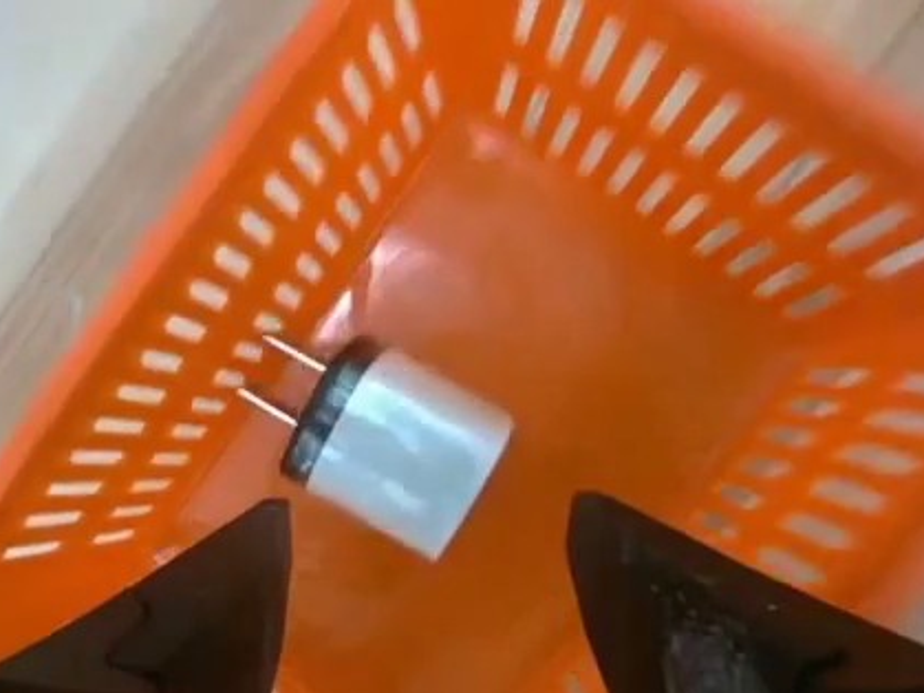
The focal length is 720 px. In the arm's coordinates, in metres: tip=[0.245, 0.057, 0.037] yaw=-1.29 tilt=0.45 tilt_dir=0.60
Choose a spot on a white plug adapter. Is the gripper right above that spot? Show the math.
White plug adapter: at (402, 442)
Spot straight below the gripper: (445, 519)
Offset right in the picture ~ -0.008 m
Offset up in the picture ~ 0.014 m
Picture right, in the arm's axes = (cos(yaw), sin(yaw)) = (cos(-1.29), sin(-1.29)) = (0.277, -0.961)
Picture up, in the arm's axes = (-sin(yaw), cos(yaw)) = (0.961, 0.277)
Move = offset right * picture right + offset up * picture up = -0.008 * (0.277, -0.961) + 0.014 * (0.961, 0.277) = (0.011, 0.012) m
New position = tip + move = (0.245, 0.057) + (0.011, 0.012) = (0.256, 0.069) m
Length of the move = sqrt(0.011**2 + 0.012**2) = 0.016 m
Lined up (within 0.02 m)? 0.016 < 0.02, so yes
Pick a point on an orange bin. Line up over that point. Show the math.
Orange bin: at (667, 332)
Spot straight below the gripper: (445, 519)
Offset right in the picture ~ 0.045 m
Offset up in the picture ~ 0.037 m
Picture right, in the arm's axes = (cos(yaw), sin(yaw)) = (cos(-1.29), sin(-1.29)) = (0.277, -0.961)
Picture up, in the arm's axes = (-sin(yaw), cos(yaw)) = (0.961, 0.277)
Move = offset right * picture right + offset up * picture up = 0.045 * (0.277, -0.961) + 0.037 * (0.961, 0.277) = (0.048, -0.033) m
New position = tip + move = (0.245, 0.057) + (0.048, -0.033) = (0.293, 0.024) m
Length of the move = sqrt(0.048**2 + (-0.033)**2) = 0.058 m
Lined up to begin with (within 0.02 m)? 0.058 >= 0.02, so no
